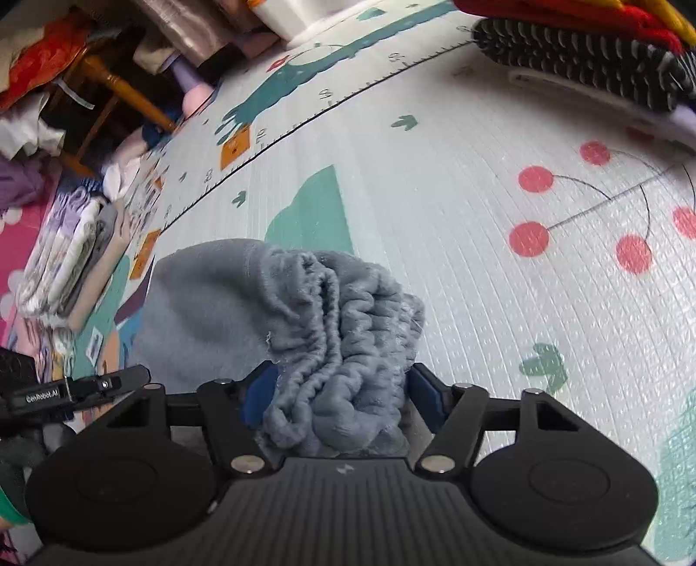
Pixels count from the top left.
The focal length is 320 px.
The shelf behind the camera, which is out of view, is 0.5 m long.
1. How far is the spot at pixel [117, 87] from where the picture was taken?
Roughly 61.0 cm.
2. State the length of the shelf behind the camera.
0.5 m
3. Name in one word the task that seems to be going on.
Folding
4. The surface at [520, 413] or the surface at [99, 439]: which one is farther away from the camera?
The surface at [520, 413].
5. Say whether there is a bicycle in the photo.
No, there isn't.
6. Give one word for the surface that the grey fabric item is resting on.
Mat
